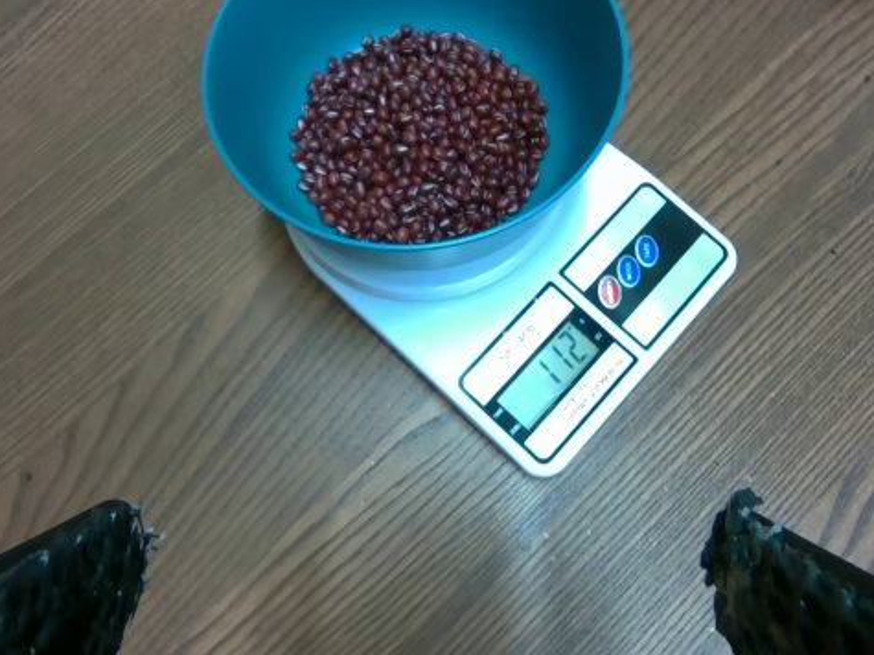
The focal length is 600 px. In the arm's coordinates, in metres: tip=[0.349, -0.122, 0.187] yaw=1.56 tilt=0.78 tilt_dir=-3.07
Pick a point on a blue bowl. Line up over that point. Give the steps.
Blue bowl: pixel (556, 35)
Going straight down, the gripper lands at: (462, 527)
Error right in the image ≈ 0.046 m
Error up in the image ≈ 0.215 m
Image right, in the arm's axes = (cos(yaw), sin(yaw)) = (cos(1.56), sin(1.56)) = (0.011, 1.000)
Image up, in the arm's axes = (-sin(yaw), cos(yaw)) = (-1.000, 0.011)
Move = error right × image right + error up × image up = 0.046 × (0.011, 1.000) + 0.215 × (-1.000, 0.011) = (-0.214, 0.048) m
Target = tip + move = (0.349, -0.122) + (-0.214, 0.048) = (0.135, -0.074) m
Length of the move = √((-0.214)² + 0.048²) = 0.219 m
Lined up already (within 0.02 m)? 0.219 ≥ 0.02, so no
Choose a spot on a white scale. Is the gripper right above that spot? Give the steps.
White scale: pixel (536, 326)
Going straight down, the gripper lands at: (462, 527)
Error right in the image ≈ 0.035 m
Error up in the image ≈ 0.089 m
Image right, in the arm's axes = (cos(yaw), sin(yaw)) = (cos(1.56), sin(1.56)) = (0.011, 1.000)
Image up, in the arm's axes = (-sin(yaw), cos(yaw)) = (-1.000, 0.011)
Move = error right × image right + error up × image up = 0.035 × (0.011, 1.000) + 0.089 × (-1.000, 0.011) = (-0.089, 0.036) m
Target = tip + move = (0.349, -0.122) + (-0.089, 0.036) = (0.260, -0.086) m
Length of the move = √((-0.089)² + 0.036²) = 0.096 m
Lined up (within 0.02 m)? 0.096 ≥ 0.02, so no
